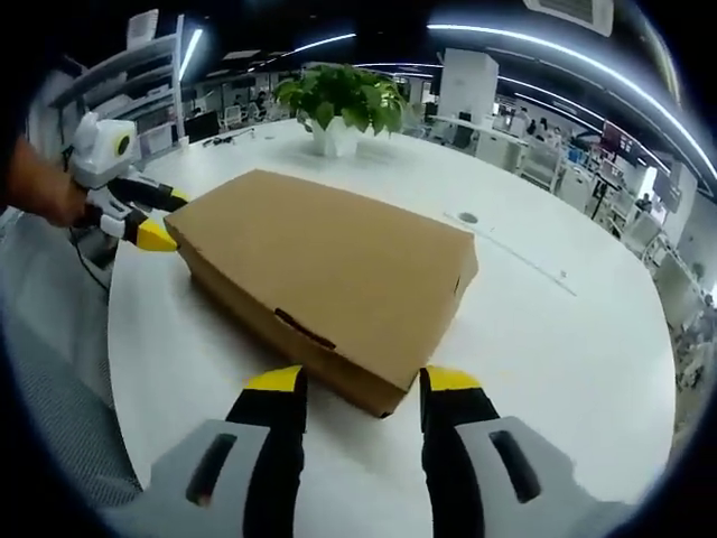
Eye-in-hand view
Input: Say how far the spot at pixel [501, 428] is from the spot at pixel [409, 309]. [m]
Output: 0.081 meters.
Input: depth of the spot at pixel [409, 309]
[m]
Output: 0.124 meters.
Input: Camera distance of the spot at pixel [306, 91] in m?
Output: 0.483 meters.
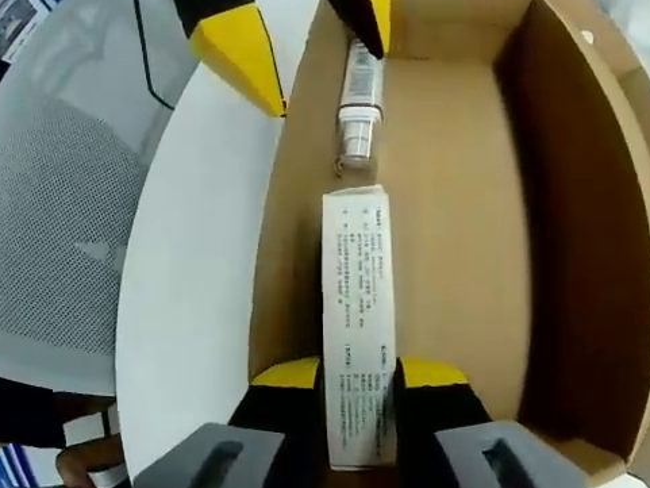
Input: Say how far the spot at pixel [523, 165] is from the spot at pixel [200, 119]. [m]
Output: 0.287 meters.
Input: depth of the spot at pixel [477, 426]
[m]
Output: 0.054 meters.
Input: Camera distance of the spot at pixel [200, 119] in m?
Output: 0.247 meters.
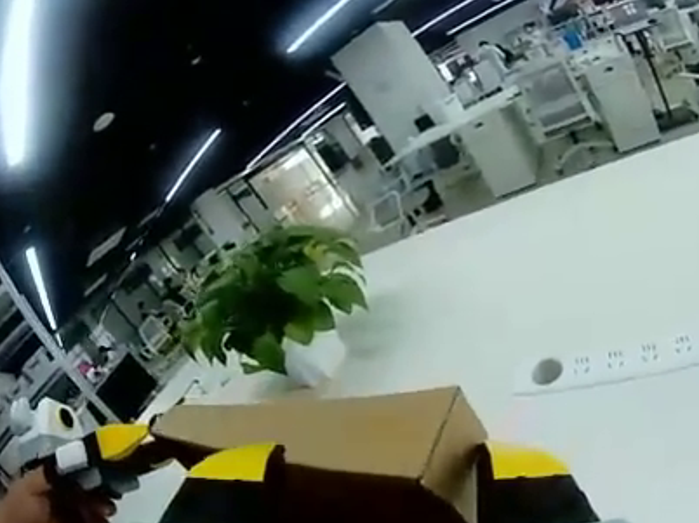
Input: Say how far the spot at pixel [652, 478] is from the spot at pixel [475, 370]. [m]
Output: 0.291 meters.
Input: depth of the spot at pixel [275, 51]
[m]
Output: 3.901 meters.
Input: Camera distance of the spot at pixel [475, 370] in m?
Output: 0.464 meters.
